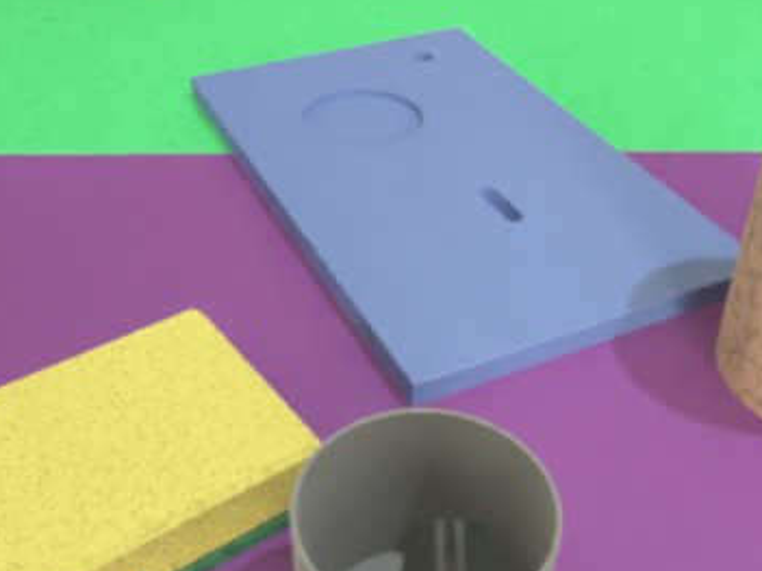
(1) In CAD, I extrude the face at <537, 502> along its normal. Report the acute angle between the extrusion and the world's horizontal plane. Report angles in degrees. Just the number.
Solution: 0
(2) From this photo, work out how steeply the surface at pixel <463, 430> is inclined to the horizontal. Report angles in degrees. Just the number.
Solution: 89
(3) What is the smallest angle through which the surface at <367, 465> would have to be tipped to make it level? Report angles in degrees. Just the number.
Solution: 90
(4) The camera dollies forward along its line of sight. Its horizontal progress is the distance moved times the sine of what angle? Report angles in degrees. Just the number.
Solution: 52
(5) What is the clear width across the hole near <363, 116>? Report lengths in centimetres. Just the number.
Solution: 5
